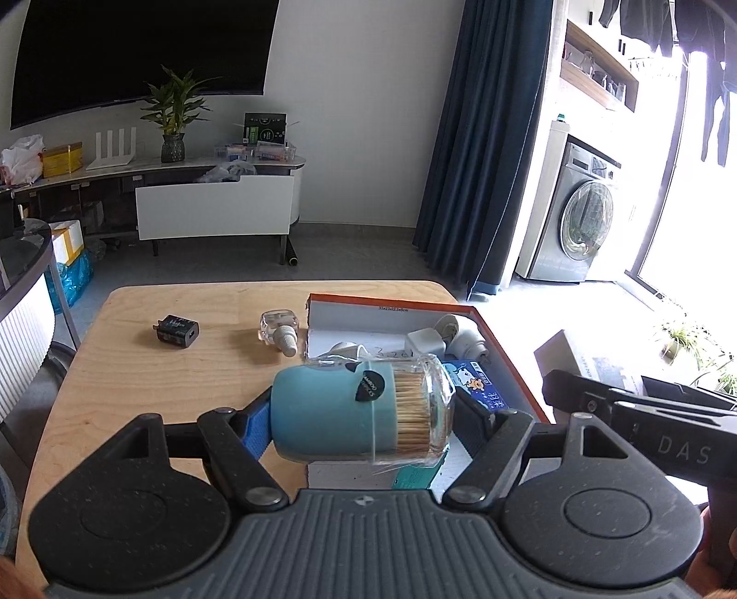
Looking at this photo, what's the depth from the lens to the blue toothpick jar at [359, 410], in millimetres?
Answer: about 115 mm
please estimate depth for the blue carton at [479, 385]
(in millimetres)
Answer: about 343 mm
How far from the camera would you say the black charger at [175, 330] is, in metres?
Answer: about 0.362 m
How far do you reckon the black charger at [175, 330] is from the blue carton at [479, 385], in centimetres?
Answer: about 34.9 cm
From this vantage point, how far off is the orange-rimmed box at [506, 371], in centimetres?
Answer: about 36.7 cm
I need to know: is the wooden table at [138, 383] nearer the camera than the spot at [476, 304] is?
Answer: yes
